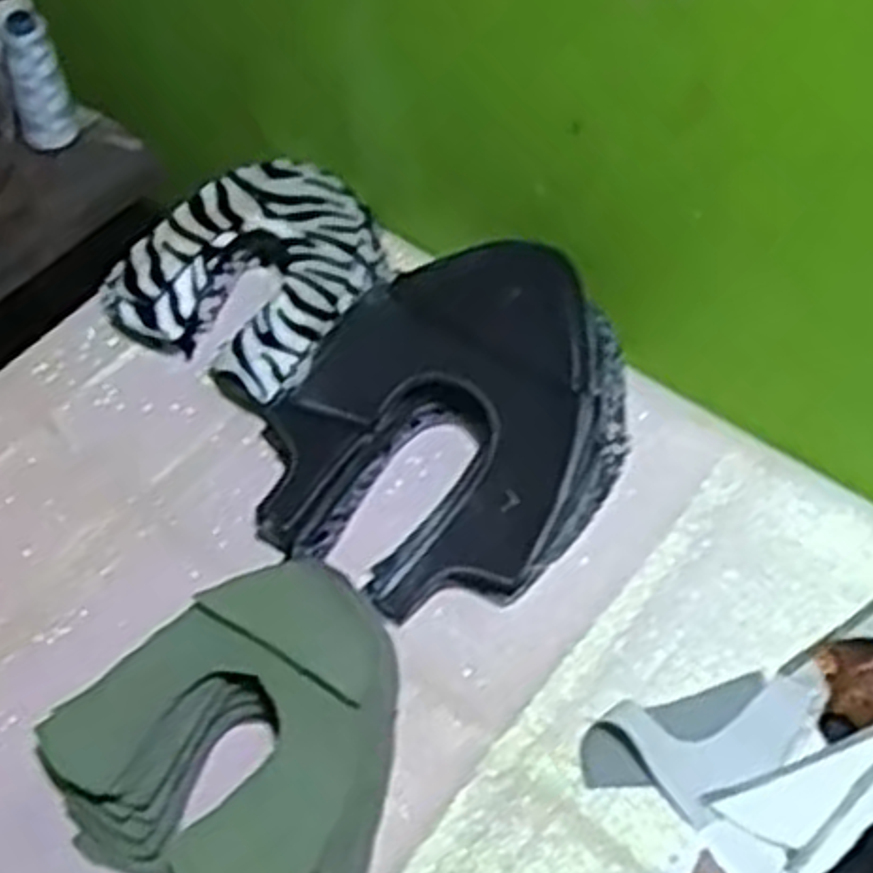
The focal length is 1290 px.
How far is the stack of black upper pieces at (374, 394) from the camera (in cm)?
79.3
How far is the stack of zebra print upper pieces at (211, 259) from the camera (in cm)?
89.4
